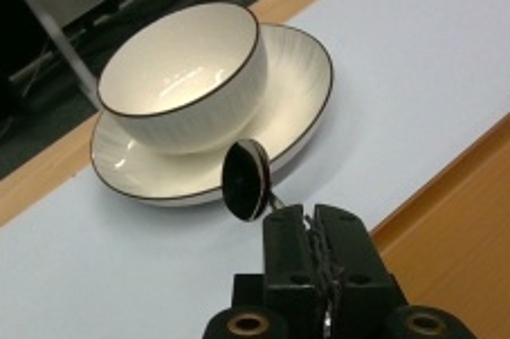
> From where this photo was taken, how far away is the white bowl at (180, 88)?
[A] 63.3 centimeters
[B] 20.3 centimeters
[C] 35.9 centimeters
C
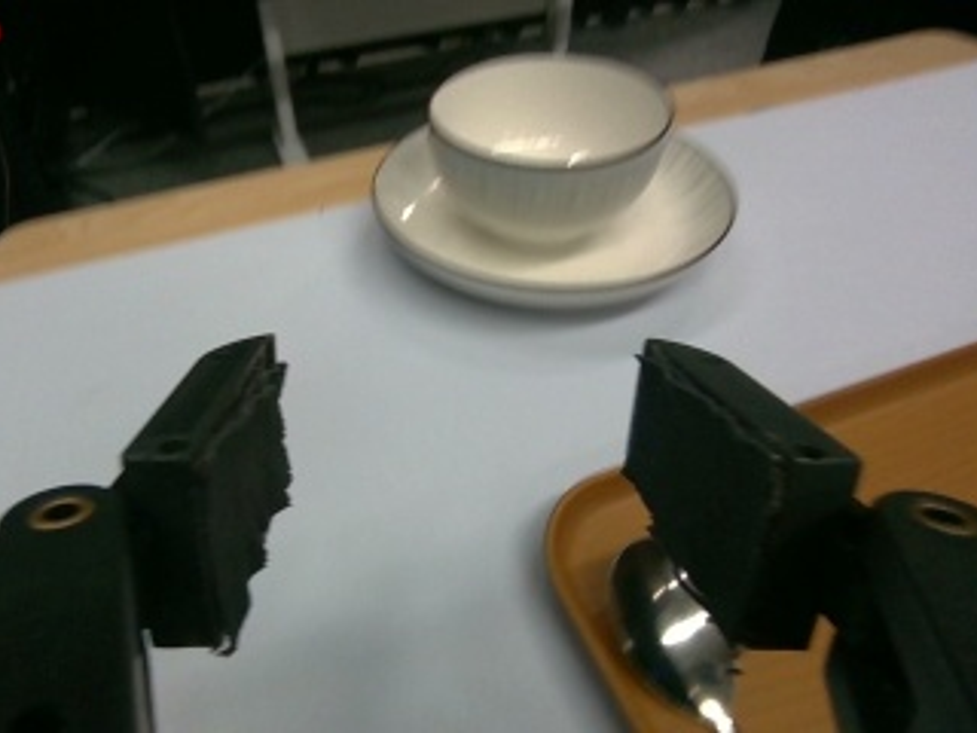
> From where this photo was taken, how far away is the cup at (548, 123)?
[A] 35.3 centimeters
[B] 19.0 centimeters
A
